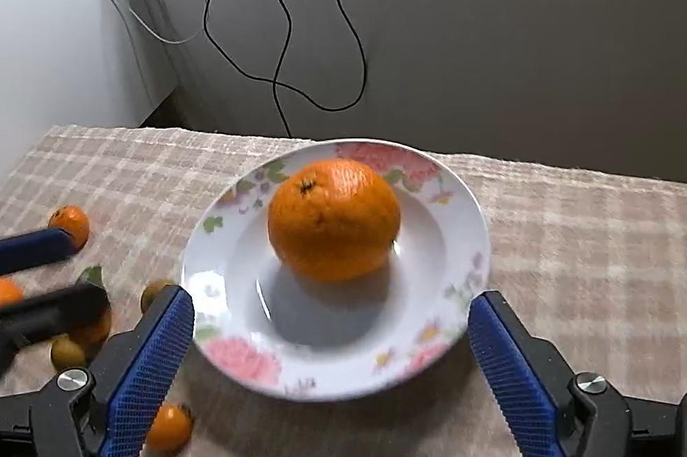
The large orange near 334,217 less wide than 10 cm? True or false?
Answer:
true
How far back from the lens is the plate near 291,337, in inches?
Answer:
about 9.1 in
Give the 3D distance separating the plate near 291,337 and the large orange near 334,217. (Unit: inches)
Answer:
about 2.9 in
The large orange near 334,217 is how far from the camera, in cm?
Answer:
about 21.8 cm
